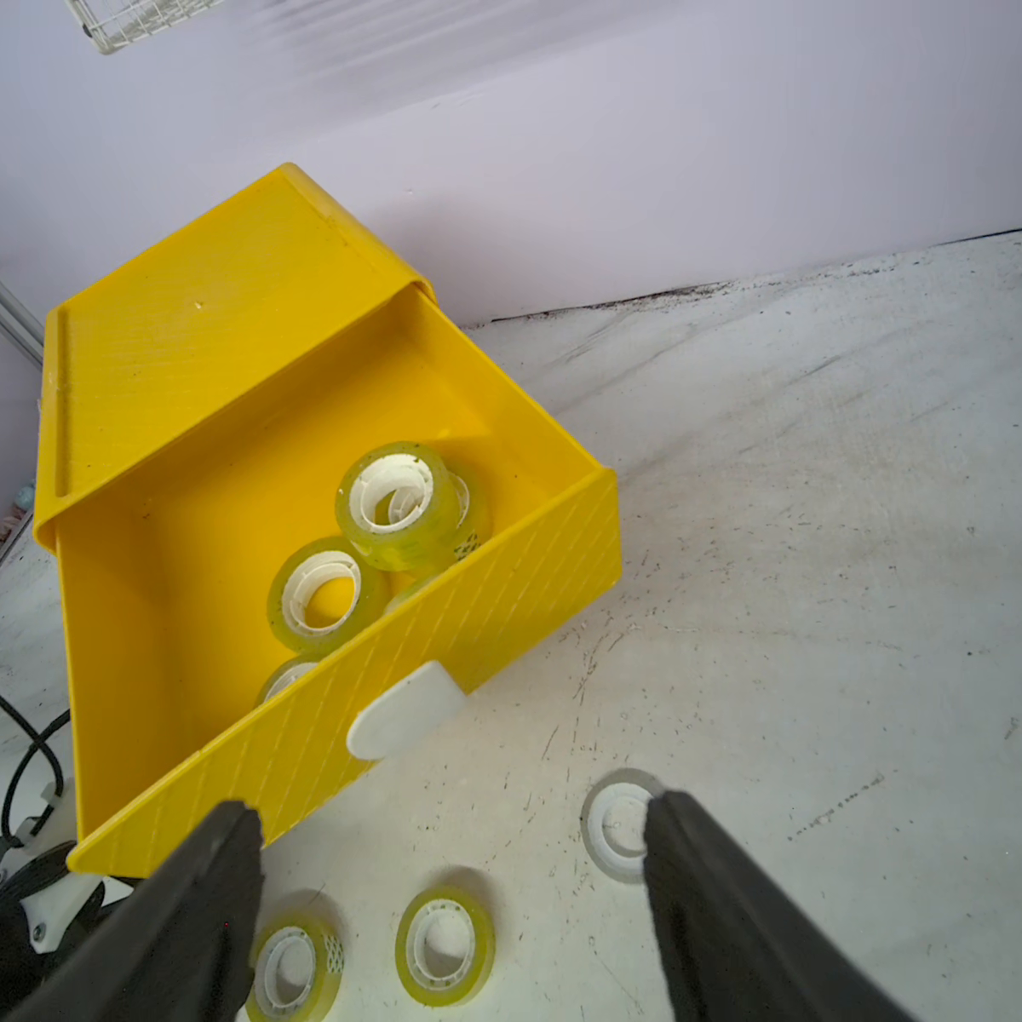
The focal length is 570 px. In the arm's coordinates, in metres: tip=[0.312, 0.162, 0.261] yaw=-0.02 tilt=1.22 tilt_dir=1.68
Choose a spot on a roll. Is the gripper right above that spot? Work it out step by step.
Roll: pixel (448, 938)
Where the gripper would land: (620, 973)
Error right in the picture ≈ -0.084 m
Error up in the picture ≈ 0.014 m
Picture right, in the arm's axes = (cos(yaw), sin(yaw)) = (cos(-0.02), sin(-0.02)) = (1.000, -0.020)
Picture up, in the arm's axes = (-sin(yaw), cos(yaw)) = (0.020, 1.000)
Move = error right × picture right + error up × picture up = -0.084 × (1.000, -0.020) + 0.014 × (0.020, 1.000) = (-0.084, 0.016) m
Target = tip + move = (0.312, 0.162) + (-0.084, 0.016) = (0.228, 0.178) m
Length of the move = √((-0.084)² + 0.016²) = 0.086 m
Lined up (within 0.02 m)? 0.086 ≥ 0.02, so no
